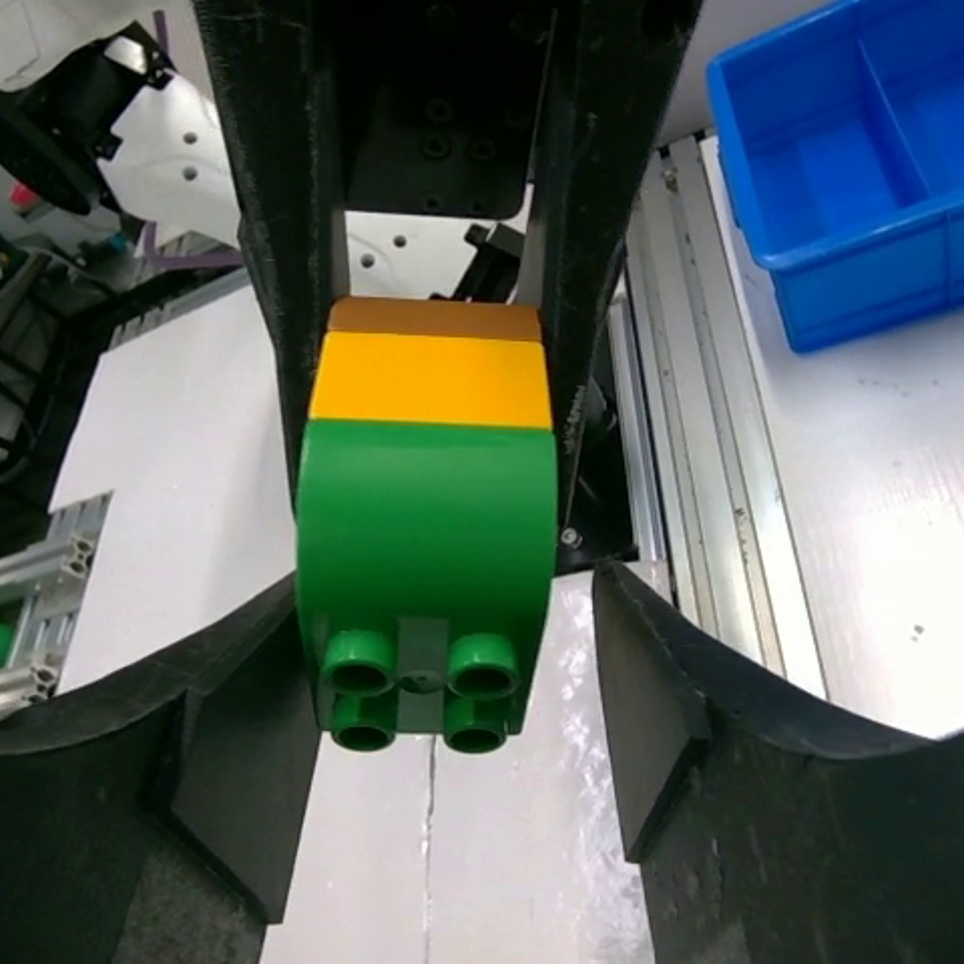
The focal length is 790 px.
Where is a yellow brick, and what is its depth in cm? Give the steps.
Position in the image: (426, 380)
Edge pixels: (318, 374), (546, 385)
Size in pixels = √((546 − 318)² + (385 − 374)²) = 228 px
Actual size ≈ 3.1 cm
Distance = focal length × actual size / size in pixels = 790 × 3.1 / 228 = 10.7 cm
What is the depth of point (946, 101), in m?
0.496
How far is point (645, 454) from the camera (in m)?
0.480
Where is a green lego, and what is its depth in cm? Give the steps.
Position in the image: (426, 521)
Edge pixels: (298, 584), (549, 589)
Size in pixels = √((549 − 298)² + (589 − 584)²) = 251 px
Actual size ≈ 3.1 cm
Distance = focal length × actual size / size in pixels = 790 × 3.1 / 251 = 9.8 cm
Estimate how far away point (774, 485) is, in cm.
43.6
